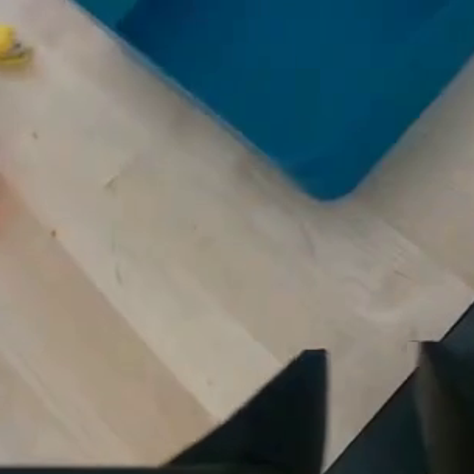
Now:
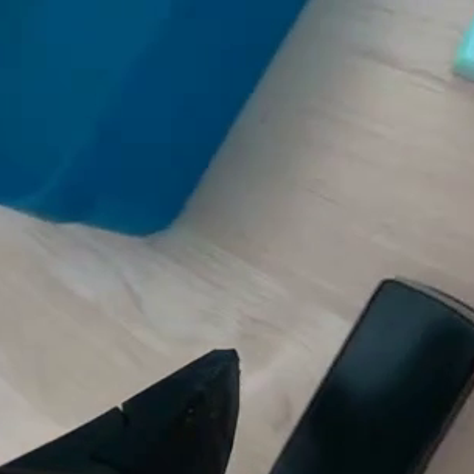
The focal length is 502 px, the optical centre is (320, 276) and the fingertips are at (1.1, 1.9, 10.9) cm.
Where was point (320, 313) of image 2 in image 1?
[448, 275]
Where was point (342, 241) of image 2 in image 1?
[472, 229]
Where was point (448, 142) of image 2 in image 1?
out of view
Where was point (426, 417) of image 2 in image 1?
out of view
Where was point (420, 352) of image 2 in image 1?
out of view
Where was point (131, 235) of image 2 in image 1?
[313, 198]
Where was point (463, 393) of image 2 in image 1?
out of view
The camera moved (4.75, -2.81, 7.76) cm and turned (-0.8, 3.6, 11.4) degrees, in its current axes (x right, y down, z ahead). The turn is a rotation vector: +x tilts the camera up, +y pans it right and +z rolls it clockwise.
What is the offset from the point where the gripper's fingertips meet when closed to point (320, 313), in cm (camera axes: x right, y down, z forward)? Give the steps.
Match in image 1: (448, 275)
Lens distortion: small
Without the rotation = (448, 275) rotated by (0.8, -3.6, -11.4) degrees = (412, 246)
Parallax in x = 412 − 320 = 92 px
Pixels from centre = 412 − 320 = 92 px
Depth = (focal length × move right − pixels from centre × move ahead) / parallax = (502 × 4.75 − 92 × 7.76) / 92 = (2384.5 − 713.92) / 92 = 1670.58 / 92 = 18.2 cm
Right of the camera = (x − centre x) × depth / focal length = (320 − 320) × 18.2 / 502 = 0.0 cm
Down from the camera = (y − centre y) × depth / focal length = (313 − 276) × 18.2 / 502 = 1.3 cm
Offset = (right, down, depth) − fingertips = (0.0, 1.3, 18.2) − (1.1, 1.9, 10.9) = (-1.1, -0.6, 7.3) cm
Would the fingertips close on that exact spot? no
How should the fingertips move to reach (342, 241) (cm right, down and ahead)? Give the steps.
Match in image 1: (472, 229)
Lens distortion: small
Without the rotation = (472, 229) rotated by (0.8, -3.6, -11.4) degrees = (426, 197)
Parallax in x = 426 − 342 = 84 px
Pixels from centre = 426 − 320 = 106 px
Depth = (focal length × move right − pixels from centre × move ahead) / parallax = (502 × 4.75 − 106 × 7.76) / 84 = (2384.5 − 822.56) / 84 = 1561.94 / 84 = 18.6 cm
Right of the camera = (x − centre x) × depth / focal length = (342 − 320) × 18.6 / 502 = 0.8 cm
Down from the camera = (y − centre y) × depth / focal length = (241 − 276) × 18.6 / 502 = -1.3 cm
Offset = (right, down, depth) − fingertips = (0.8, -1.3, 18.6) − (1.1, 1.9, 10.9) = (-0.3, -3.2, 7.7) cm
Would the fingertips close on that exact spot? no
